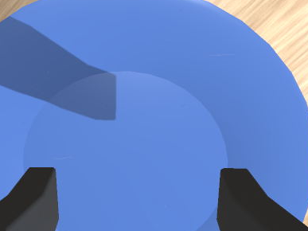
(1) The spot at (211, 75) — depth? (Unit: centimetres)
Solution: Estimated at 19.3 centimetres.
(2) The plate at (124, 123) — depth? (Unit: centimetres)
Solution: Its depth is about 20.7 centimetres.
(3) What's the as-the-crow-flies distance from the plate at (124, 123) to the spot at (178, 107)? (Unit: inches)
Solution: 1.1 inches
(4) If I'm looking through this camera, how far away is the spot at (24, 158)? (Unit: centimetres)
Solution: Approximately 21.3 centimetres.
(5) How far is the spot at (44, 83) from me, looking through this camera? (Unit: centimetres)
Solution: Approximately 19.6 centimetres.
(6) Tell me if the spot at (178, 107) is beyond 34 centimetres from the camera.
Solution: No
